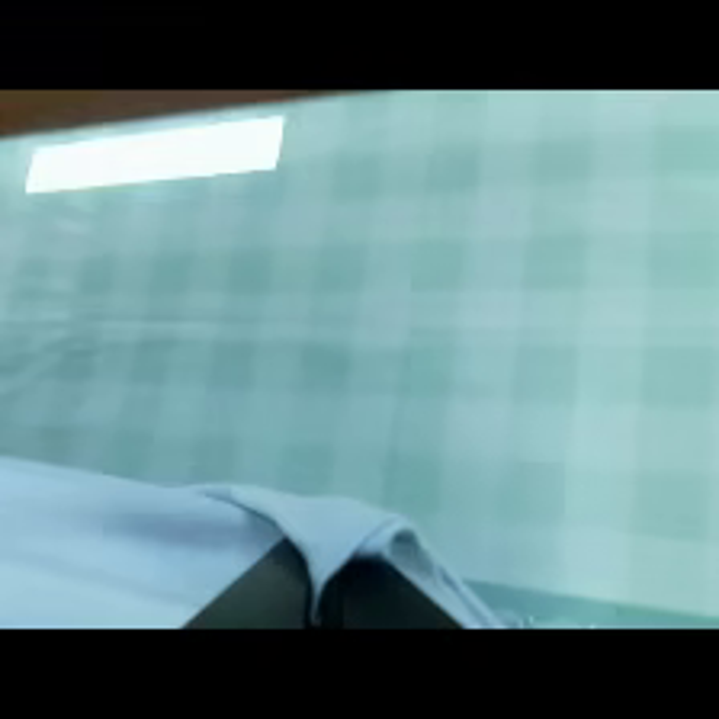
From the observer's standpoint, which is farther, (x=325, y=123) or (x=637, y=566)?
(x=325, y=123)

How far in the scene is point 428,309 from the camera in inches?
21.27

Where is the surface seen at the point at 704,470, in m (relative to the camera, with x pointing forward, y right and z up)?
(0.442, 0.235, -0.042)

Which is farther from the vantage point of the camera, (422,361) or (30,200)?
(30,200)

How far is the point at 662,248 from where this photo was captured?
19.30 inches

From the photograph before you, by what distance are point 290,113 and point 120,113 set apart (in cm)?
18.5

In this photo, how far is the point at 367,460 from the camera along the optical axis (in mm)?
525

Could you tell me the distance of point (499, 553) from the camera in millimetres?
473

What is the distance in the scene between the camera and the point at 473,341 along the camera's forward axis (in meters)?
0.52

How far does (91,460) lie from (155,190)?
9.92 inches

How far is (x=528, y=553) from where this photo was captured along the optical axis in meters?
0.47

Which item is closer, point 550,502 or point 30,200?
point 550,502

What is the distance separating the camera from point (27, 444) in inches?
25.53

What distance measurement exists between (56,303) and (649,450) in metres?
0.51

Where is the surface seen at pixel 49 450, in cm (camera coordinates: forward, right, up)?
(63.7, -22.7, -4.5)

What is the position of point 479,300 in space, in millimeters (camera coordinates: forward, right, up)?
(527, 120, 71)

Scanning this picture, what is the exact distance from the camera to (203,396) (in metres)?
0.59

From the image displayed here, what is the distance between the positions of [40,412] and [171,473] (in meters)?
0.15

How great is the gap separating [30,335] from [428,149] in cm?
39.2

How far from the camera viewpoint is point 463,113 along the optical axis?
0.57 m

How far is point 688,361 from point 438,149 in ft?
0.81
